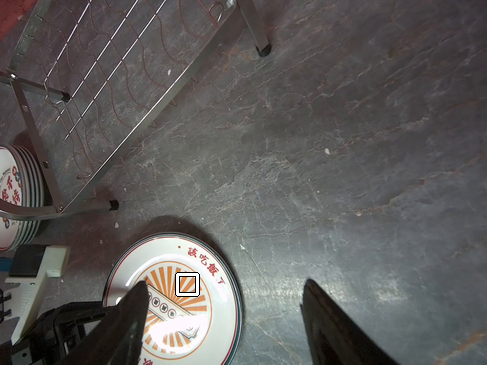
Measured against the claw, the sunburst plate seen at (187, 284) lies left.
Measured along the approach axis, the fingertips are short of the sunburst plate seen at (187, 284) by 13 cm.
